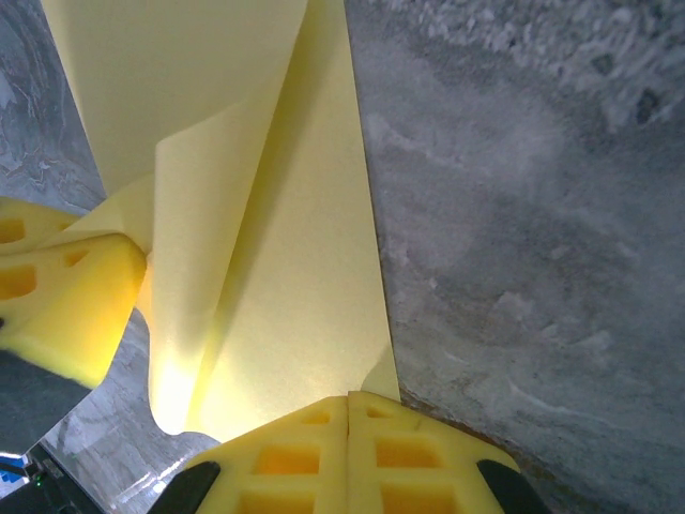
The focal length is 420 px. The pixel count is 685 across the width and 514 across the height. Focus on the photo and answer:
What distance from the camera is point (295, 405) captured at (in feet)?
0.35

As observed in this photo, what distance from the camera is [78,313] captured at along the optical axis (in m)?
0.10

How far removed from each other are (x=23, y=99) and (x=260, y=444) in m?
0.17

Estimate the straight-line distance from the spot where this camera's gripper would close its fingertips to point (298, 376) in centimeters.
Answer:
1.7

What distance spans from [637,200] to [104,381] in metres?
0.24

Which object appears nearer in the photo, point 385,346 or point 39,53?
point 385,346

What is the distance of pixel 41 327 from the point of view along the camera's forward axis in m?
0.10

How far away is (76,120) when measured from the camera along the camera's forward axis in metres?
0.14

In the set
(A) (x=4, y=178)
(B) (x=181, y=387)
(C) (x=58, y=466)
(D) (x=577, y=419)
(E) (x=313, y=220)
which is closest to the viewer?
(D) (x=577, y=419)

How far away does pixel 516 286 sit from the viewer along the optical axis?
0.06 meters

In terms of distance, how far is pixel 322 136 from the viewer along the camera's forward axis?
0.248 feet

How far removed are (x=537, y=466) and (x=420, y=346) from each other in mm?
27

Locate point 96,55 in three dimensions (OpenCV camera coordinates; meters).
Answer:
(-0.068, -0.056, 0.115)

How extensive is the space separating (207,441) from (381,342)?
0.11 meters

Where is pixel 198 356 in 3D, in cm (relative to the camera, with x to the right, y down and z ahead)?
(-4.2, 2.8, 12.0)

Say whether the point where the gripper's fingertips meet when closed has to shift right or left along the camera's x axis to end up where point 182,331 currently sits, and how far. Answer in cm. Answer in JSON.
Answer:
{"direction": "left", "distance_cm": 4.4}

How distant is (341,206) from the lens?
78 millimetres

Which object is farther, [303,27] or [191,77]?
[191,77]

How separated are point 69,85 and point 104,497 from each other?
1.028 ft

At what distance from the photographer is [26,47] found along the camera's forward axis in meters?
0.14

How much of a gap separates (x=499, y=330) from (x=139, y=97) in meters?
0.10

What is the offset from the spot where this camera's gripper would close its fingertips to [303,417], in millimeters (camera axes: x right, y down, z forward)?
(-9, -5, -13)

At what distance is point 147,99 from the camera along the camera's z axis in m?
0.11

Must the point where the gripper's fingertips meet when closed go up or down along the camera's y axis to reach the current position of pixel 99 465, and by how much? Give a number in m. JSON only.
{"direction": "down", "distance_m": 0.110}

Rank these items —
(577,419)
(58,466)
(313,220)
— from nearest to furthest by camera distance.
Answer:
1. (577,419)
2. (313,220)
3. (58,466)

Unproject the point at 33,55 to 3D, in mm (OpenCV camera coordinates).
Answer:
(-107, -70, 143)

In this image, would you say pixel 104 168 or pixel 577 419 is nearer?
pixel 577 419
